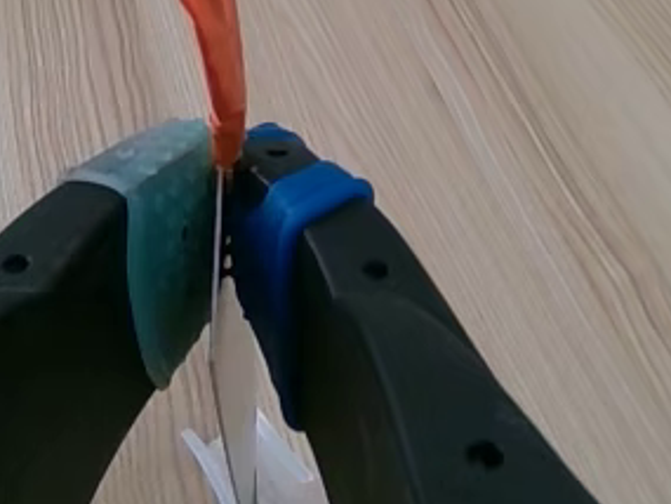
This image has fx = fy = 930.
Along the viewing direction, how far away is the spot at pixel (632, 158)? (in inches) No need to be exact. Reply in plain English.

The spot at pixel (632, 158) sits 18 in from the camera.

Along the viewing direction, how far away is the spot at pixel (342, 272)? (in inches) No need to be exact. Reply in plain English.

The spot at pixel (342, 272) sits 4 in from the camera.

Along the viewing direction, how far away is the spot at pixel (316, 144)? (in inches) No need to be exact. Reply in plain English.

The spot at pixel (316, 144) sits 19 in from the camera.

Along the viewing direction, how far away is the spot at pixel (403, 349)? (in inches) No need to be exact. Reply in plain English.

The spot at pixel (403, 349) sits 3 in from the camera.

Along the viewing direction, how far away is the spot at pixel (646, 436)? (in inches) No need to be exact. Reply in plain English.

The spot at pixel (646, 436) sits 16 in from the camera.

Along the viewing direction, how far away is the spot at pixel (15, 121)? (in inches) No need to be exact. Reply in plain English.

The spot at pixel (15, 121) sits 19 in from the camera.

